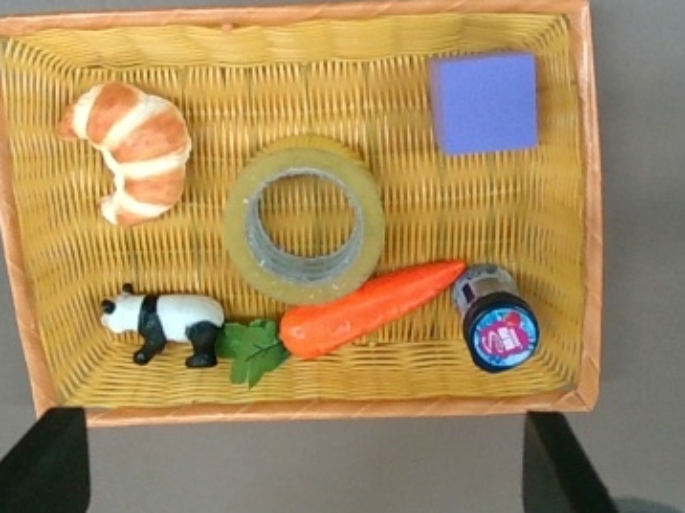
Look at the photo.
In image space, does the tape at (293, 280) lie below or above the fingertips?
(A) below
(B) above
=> (B) above
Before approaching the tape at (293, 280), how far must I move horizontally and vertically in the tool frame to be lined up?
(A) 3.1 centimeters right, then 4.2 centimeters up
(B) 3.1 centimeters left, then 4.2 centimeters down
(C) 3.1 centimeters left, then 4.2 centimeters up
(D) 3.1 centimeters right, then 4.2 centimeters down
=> (B) 3.1 centimeters left, then 4.2 centimeters down
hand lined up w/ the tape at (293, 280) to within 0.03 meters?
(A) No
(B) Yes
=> (A) No
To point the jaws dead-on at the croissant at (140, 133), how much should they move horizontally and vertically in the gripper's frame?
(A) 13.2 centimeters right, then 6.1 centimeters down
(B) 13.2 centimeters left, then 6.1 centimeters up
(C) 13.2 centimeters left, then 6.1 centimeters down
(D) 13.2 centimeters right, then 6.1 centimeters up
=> (B) 13.2 centimeters left, then 6.1 centimeters up
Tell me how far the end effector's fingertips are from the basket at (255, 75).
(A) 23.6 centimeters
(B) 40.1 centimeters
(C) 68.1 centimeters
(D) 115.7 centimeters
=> (B) 40.1 centimeters
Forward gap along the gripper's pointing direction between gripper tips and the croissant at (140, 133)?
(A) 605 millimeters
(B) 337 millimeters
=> (B) 337 millimeters
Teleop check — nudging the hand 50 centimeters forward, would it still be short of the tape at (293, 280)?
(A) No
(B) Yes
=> (A) No
